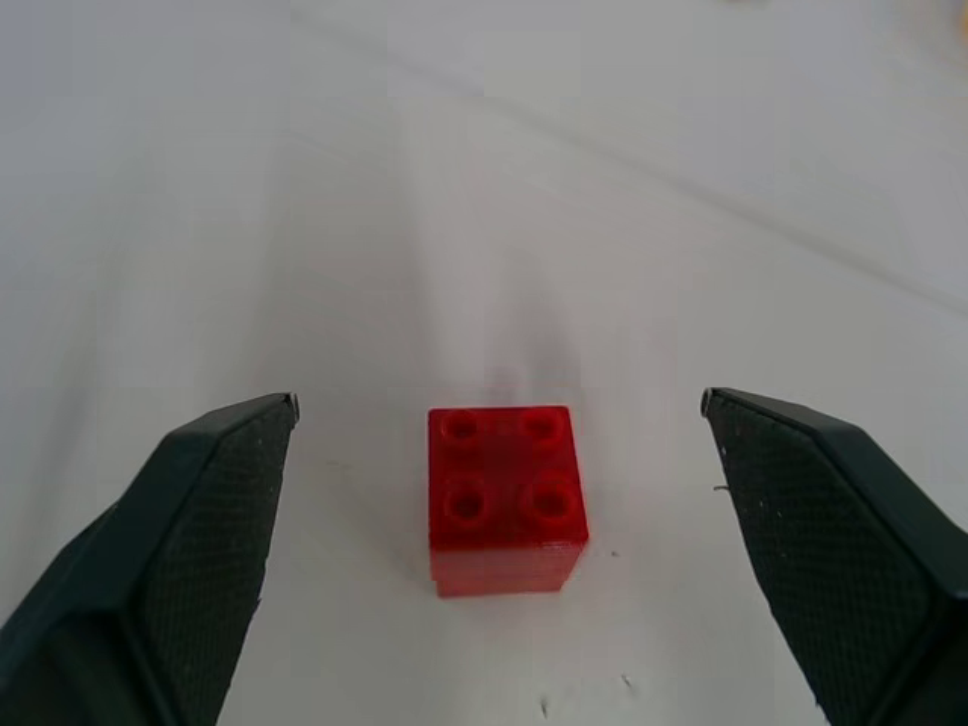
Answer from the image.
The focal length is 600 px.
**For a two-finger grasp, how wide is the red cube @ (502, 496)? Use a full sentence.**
Width-wise, the red cube @ (502, 496) comes in at 1 in.

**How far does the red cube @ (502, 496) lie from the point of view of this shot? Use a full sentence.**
In camera coordinates, the red cube @ (502, 496) has a depth of 5 in.

